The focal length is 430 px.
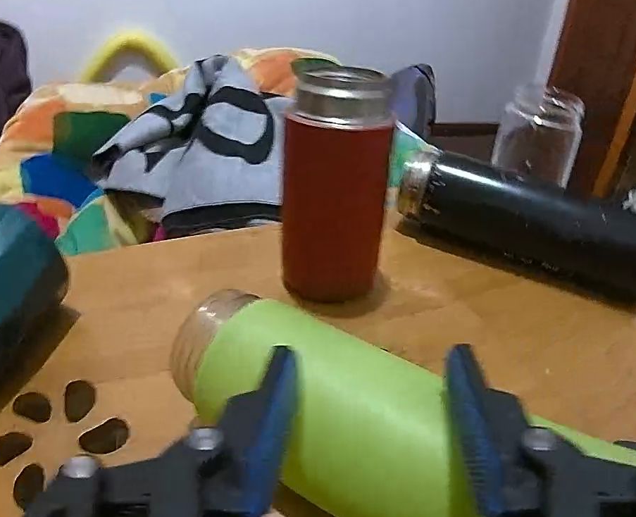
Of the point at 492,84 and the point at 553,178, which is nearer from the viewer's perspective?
the point at 553,178

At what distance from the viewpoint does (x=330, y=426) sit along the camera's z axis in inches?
4.72

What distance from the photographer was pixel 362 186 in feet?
0.723

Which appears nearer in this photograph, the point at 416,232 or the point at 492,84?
the point at 416,232

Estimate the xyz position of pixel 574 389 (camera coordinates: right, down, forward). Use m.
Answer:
(0.140, 0.075, 0.202)

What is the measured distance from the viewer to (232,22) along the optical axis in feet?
4.984

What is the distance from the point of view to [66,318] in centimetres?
23.3

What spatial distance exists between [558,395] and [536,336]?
0.157 ft

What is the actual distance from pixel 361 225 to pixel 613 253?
182 mm

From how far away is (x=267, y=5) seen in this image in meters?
1.521

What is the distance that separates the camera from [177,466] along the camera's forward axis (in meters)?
0.071

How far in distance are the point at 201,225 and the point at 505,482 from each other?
39.1 cm

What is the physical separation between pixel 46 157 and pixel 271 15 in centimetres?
128.8

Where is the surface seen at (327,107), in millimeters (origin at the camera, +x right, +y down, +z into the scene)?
(4, -72, 200)

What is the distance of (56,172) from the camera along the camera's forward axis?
1.902 feet

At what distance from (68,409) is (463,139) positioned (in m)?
2.371

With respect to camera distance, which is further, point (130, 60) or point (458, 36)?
point (458, 36)

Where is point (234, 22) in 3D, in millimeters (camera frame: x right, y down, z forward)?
(-356, -930, 1523)

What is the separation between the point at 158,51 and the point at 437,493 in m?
1.752

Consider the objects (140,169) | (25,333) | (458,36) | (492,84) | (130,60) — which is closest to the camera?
(25,333)

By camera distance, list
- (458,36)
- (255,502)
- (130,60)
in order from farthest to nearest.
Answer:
(458,36)
(130,60)
(255,502)

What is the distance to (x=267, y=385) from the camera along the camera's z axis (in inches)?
4.03

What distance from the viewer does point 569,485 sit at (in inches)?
2.25
